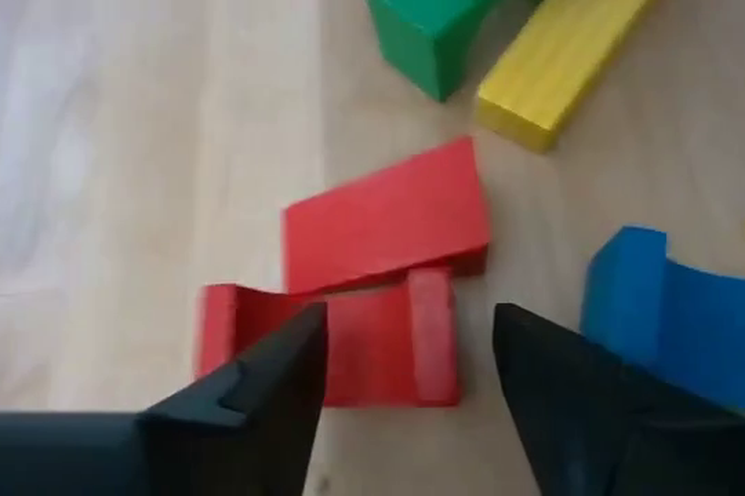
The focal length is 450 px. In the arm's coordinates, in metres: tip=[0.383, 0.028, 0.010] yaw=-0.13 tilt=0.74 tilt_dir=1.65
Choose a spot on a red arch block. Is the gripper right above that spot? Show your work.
Red arch block: at (369, 343)
Spot straight below the gripper: (413, 330)
Offset right in the picture ~ -0.012 m
Offset up in the picture ~ -0.003 m
Picture right, in the arm's axes = (cos(yaw), sin(yaw)) = (cos(-0.13), sin(-0.13)) = (0.992, -0.130)
Picture up, in the arm's axes = (-sin(yaw), cos(yaw)) = (0.130, 0.992)
Move = offset right * picture right + offset up * picture up = -0.012 * (0.992, -0.130) + (-0.003) * (0.130, 0.992) = (-0.012, -0.001) m
Target = tip + move = (0.383, 0.028) + (-0.012, -0.001) = (0.371, 0.027) m
Distance to move = sqrt((-0.012)**2 + (-0.001)**2) = 0.012 m
Lined up (within 0.02 m)? 0.012 < 0.02, so yes
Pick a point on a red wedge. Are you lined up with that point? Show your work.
Red wedge: at (389, 219)
Spot straight below the gripper: (413, 330)
Offset right in the picture ~ -0.005 m
Offset up in the picture ~ 0.029 m
Picture right, in the arm's axes = (cos(yaw), sin(yaw)) = (cos(-0.13), sin(-0.13)) = (0.992, -0.130)
Picture up, in the arm's axes = (-sin(yaw), cos(yaw)) = (0.130, 0.992)
Move = offset right * picture right + offset up * picture up = -0.005 * (0.992, -0.130) + 0.029 * (0.130, 0.992) = (-0.001, 0.029) m
Target = tip + move = (0.383, 0.028) + (-0.001, 0.029) = (0.382, 0.057) m
Distance to move = sqrt((-0.001)**2 + 0.029**2) = 0.029 m
Lined up (within 0.02 m)? 0.029 >= 0.02, so no
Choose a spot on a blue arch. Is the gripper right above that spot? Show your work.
Blue arch: at (673, 324)
Spot straight below the gripper: (413, 330)
Offset right in the picture ~ 0.059 m
Offset up in the picture ~ -0.001 m
Picture right, in the arm's axes = (cos(yaw), sin(yaw)) = (cos(-0.13), sin(-0.13)) = (0.992, -0.130)
Picture up, in the arm's axes = (-sin(yaw), cos(yaw)) = (0.130, 0.992)
Move = offset right * picture right + offset up * picture up = 0.059 * (0.992, -0.130) + (-0.001) * (0.130, 0.992) = (0.058, -0.009) m
Target = tip + move = (0.383, 0.028) + (0.058, -0.009) = (0.441, 0.019) m
Distance to move = sqrt(0.058**2 + (-0.009)**2) = 0.059 m
Lined up (within 0.02 m)? 0.059 >= 0.02, so no
